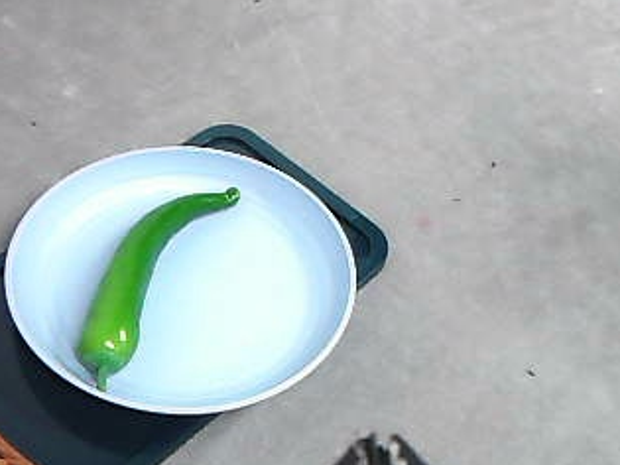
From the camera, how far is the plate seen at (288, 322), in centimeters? 55.1 cm
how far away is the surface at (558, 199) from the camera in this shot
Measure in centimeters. 66.5 cm
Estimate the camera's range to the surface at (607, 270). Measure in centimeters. 62.4 cm
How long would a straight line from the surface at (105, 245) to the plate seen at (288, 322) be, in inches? 4.9 in
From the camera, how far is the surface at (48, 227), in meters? 0.563 m
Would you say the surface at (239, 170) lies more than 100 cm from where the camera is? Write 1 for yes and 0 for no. 0
